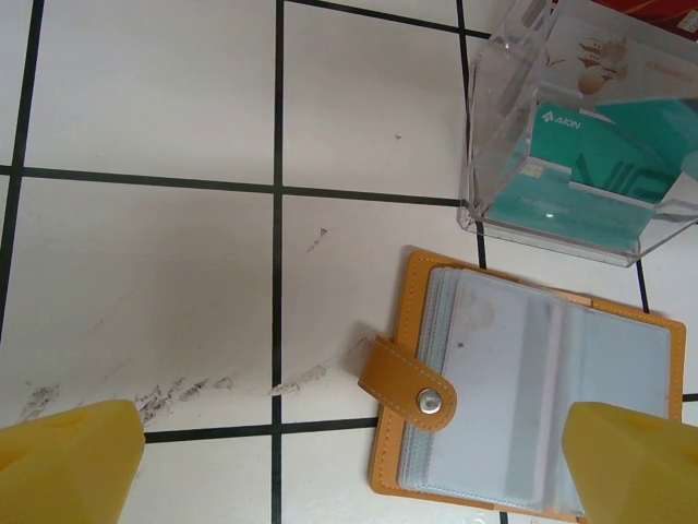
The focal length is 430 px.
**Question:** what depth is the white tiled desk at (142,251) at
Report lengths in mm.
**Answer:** about 170 mm

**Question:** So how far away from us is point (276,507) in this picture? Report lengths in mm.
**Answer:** about 165 mm

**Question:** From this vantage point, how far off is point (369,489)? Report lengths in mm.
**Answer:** about 176 mm

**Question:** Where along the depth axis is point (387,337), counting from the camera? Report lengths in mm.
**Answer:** about 191 mm

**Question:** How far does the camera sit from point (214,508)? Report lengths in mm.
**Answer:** about 159 mm

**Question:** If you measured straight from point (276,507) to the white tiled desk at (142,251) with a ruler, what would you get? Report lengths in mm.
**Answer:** about 112 mm

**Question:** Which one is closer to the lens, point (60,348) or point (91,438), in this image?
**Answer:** point (91,438)

